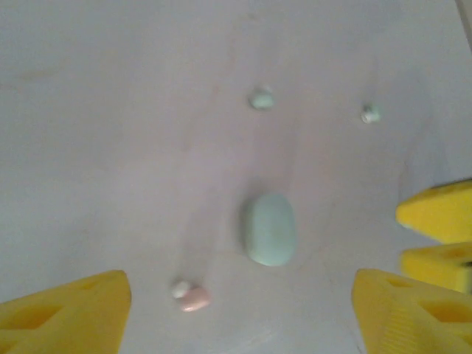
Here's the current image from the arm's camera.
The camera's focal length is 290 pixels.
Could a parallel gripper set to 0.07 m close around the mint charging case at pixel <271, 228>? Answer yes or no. Yes
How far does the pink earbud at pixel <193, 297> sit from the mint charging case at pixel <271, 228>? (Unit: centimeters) 8.3
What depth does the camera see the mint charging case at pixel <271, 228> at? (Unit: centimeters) 24.8
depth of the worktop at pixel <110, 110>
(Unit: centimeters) 21.8
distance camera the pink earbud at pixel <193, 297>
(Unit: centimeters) 21.4
